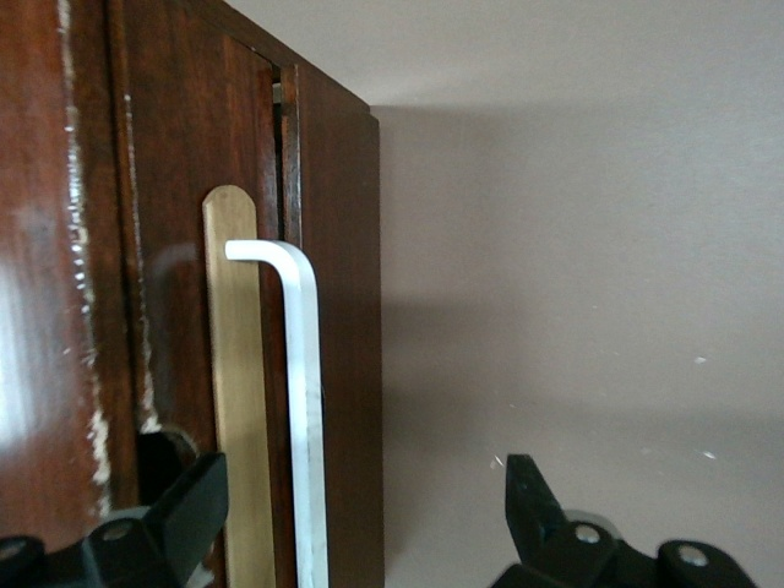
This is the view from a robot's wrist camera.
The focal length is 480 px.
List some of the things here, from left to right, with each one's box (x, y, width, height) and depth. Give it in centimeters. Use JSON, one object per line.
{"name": "brown wooden cabinet", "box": [0, 0, 383, 588], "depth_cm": 13.9}
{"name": "white door handle", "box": [225, 240, 103, 348], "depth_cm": 17.3}

